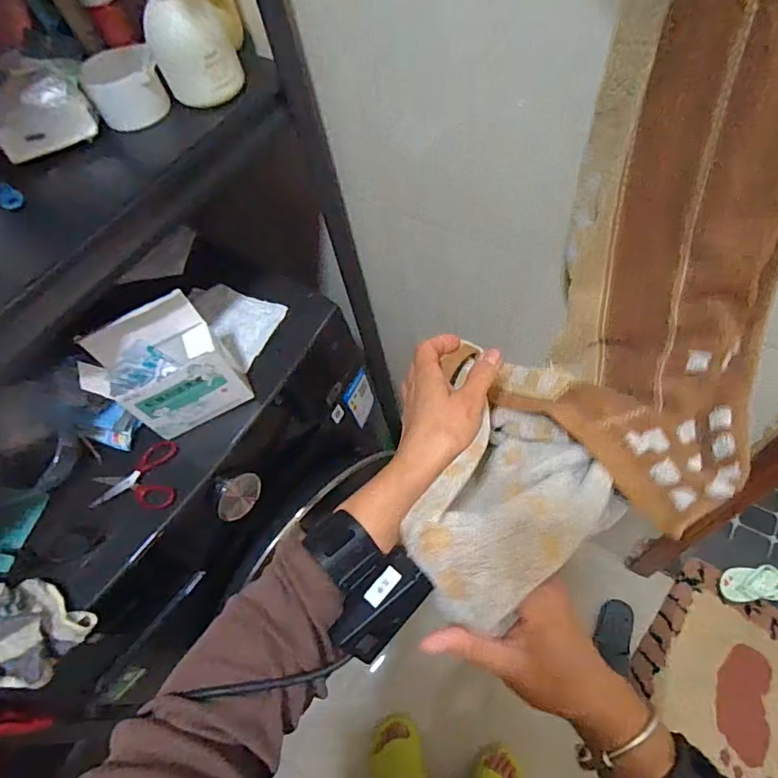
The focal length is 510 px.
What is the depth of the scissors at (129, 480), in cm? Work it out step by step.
Edge pixels: (90, 503), (171, 503)
Actual size parallel to the image plane ~ 9.6 cm
Size in the image = 171 - 90 = 81 px
Distance from the camera = focal length * actual size / size in the image = 510 * 9.6 / 81 = 60.4 cm
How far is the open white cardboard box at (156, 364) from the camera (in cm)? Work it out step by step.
Edge pixels: (81, 385), (204, 319)
Actual size parallel to the image plane ~ 16.1 cm
Size in the image = sqrt((204 - 81)**2 + (385 - 319)**2) = 140 px
Distance from the camera = focal length * actual size / size in the image = 510 * 16.1 / 140 = 58.6 cm
